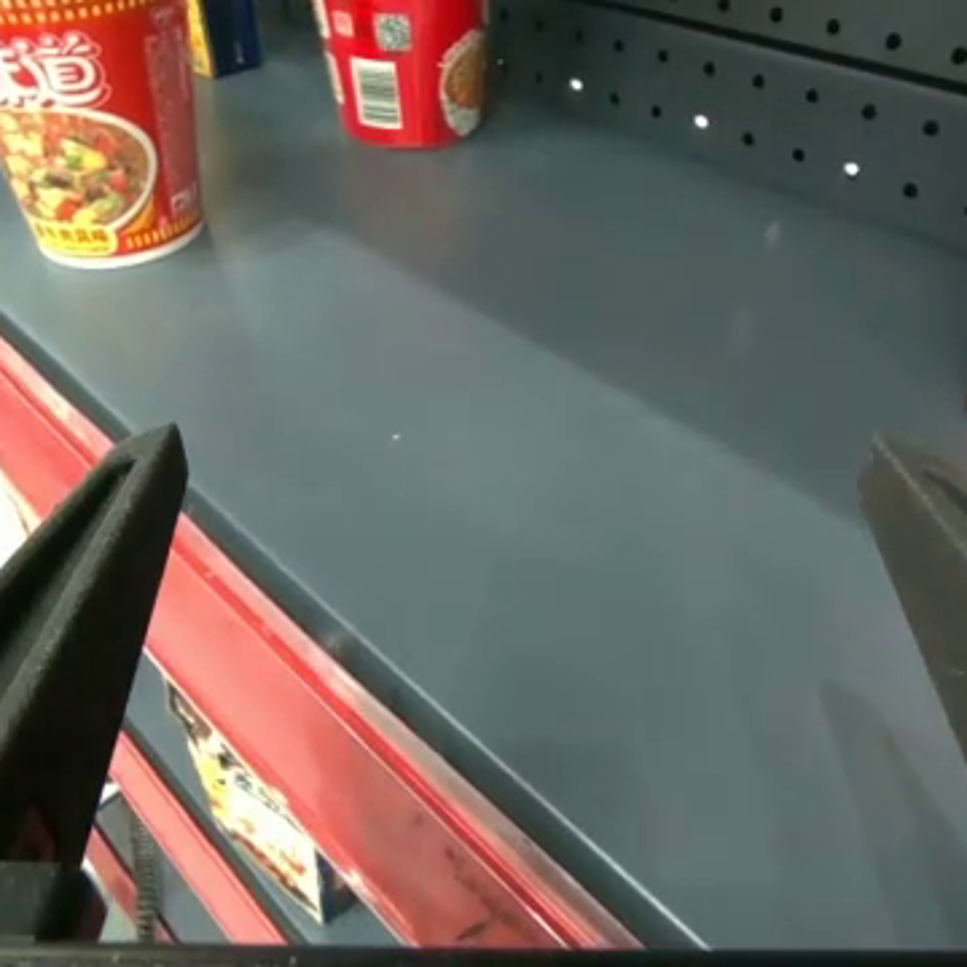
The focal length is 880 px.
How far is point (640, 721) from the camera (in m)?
0.197
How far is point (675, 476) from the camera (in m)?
0.254
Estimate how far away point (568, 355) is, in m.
0.297
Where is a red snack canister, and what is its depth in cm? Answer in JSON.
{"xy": [406, 44], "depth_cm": 40.5}
